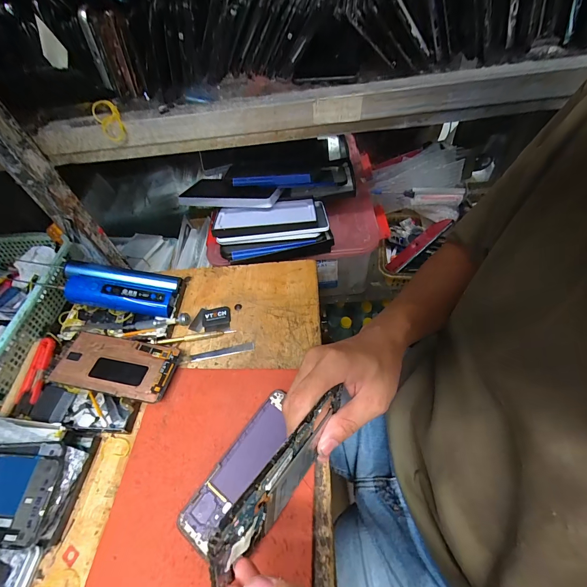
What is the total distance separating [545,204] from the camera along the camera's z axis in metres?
0.246

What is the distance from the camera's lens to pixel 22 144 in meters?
0.316

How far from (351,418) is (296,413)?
5.4 centimetres

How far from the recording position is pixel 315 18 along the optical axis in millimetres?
268

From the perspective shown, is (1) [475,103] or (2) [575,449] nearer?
(2) [575,449]

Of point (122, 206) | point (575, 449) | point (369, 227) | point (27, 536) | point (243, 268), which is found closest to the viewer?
point (575, 449)

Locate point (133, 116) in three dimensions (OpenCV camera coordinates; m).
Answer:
(-0.168, -0.187, 0.323)

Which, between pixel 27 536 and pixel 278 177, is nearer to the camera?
pixel 27 536

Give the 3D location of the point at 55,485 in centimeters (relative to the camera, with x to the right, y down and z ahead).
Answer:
(-22.5, 18.2, 28.9)

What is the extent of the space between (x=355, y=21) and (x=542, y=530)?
44.5 cm

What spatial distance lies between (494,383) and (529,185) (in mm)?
179

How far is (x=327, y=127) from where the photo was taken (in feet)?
1.061

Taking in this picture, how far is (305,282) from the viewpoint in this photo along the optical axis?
0.454m

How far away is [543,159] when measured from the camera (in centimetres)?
24.9

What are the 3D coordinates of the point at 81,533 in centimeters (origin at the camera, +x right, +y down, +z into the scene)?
(-20.9, 23.7, 30.2)

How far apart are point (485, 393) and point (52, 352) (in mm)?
520

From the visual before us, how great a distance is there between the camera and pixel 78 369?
0.370m

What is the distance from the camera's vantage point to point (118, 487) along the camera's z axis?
32.2 cm

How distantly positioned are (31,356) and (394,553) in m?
0.540

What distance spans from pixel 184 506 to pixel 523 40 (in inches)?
22.32

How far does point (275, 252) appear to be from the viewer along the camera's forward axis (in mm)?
491

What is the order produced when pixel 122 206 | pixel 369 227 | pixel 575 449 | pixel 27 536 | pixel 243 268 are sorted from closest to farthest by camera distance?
pixel 575 449 → pixel 27 536 → pixel 243 268 → pixel 369 227 → pixel 122 206
